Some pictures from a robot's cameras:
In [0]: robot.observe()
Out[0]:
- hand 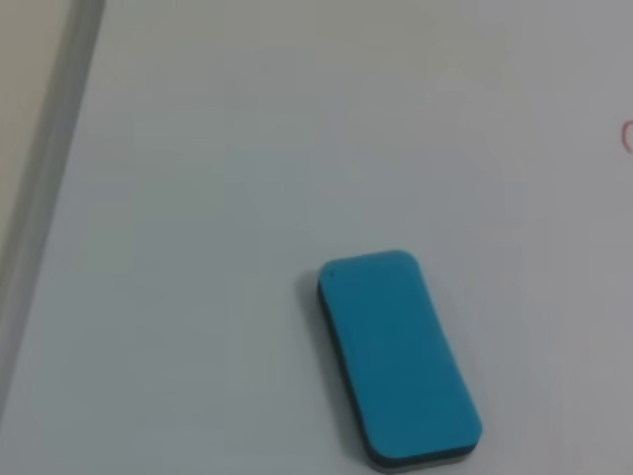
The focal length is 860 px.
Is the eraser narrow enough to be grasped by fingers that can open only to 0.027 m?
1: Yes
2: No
2
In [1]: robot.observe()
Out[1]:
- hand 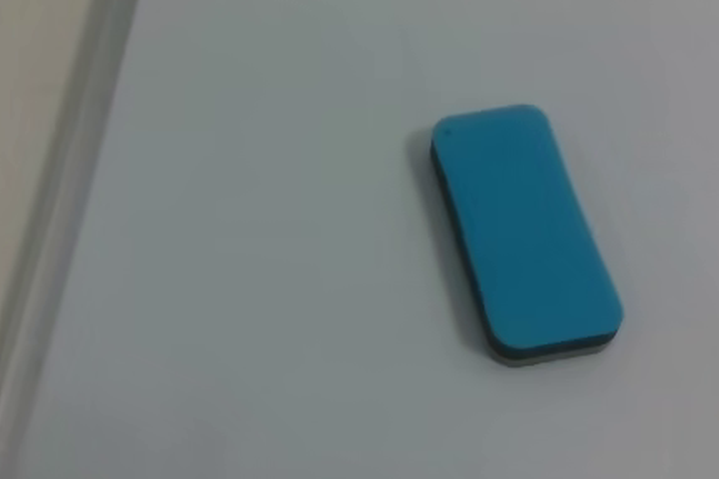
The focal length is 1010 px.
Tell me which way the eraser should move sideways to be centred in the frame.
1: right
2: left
2
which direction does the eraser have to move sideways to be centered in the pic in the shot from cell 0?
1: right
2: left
2
